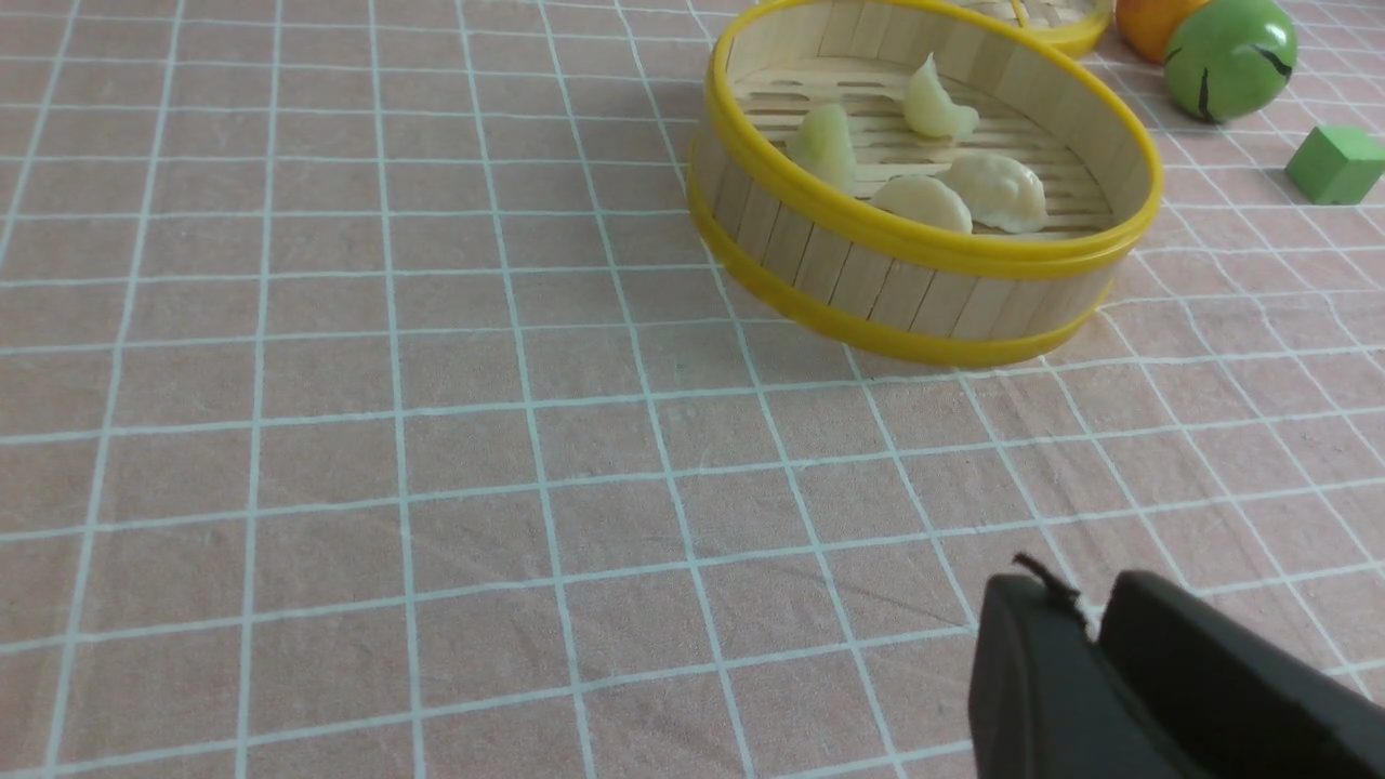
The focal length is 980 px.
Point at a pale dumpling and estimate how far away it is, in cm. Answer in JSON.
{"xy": [915, 198], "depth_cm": 46.3}
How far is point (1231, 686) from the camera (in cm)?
9.1
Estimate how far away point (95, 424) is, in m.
0.346
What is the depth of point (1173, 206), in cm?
61.4
